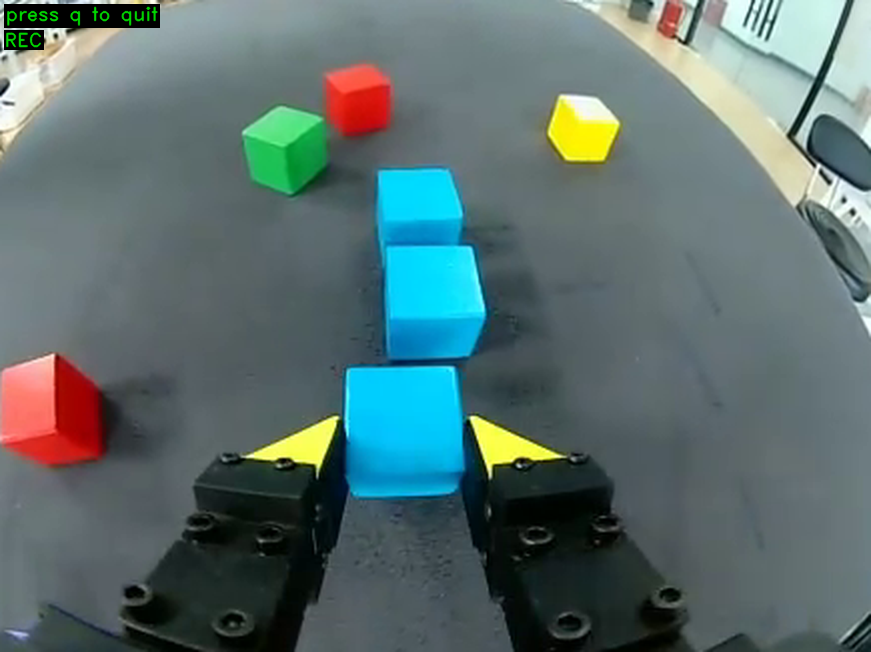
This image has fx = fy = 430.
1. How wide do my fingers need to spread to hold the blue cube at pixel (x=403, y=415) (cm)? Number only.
2.8
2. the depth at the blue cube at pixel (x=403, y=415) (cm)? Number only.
9.7
